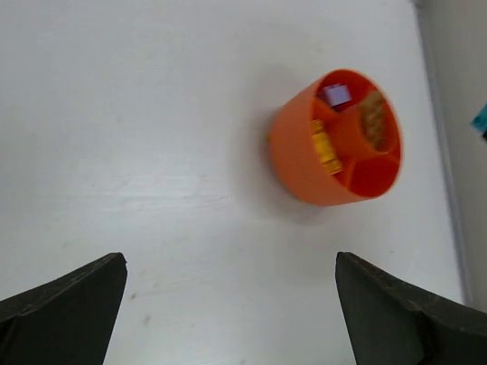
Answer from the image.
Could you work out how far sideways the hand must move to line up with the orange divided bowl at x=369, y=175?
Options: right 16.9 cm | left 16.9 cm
right 16.9 cm
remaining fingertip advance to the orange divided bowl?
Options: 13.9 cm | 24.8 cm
24.8 cm
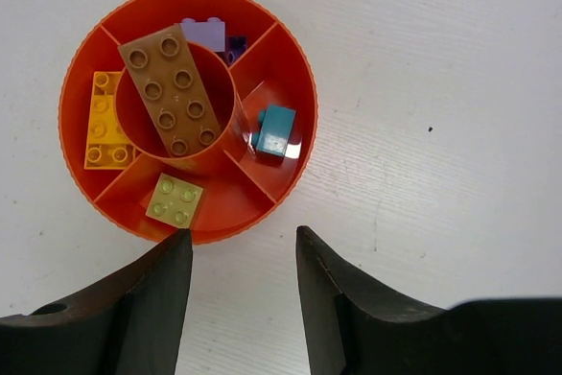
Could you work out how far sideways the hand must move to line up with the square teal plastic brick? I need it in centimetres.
Right 1.8 cm.
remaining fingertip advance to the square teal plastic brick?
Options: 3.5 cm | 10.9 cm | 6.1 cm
10.9 cm
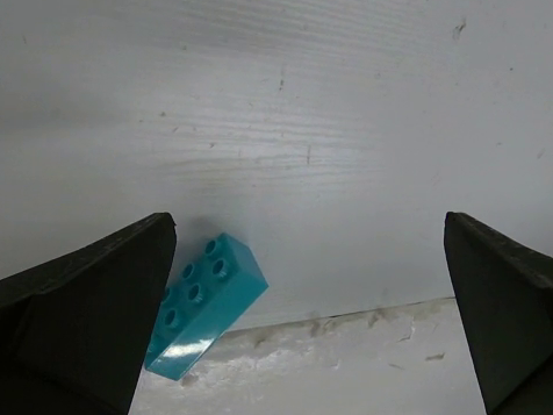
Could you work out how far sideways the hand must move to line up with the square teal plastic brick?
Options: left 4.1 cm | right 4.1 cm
left 4.1 cm
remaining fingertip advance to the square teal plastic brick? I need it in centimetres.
0.7 cm.
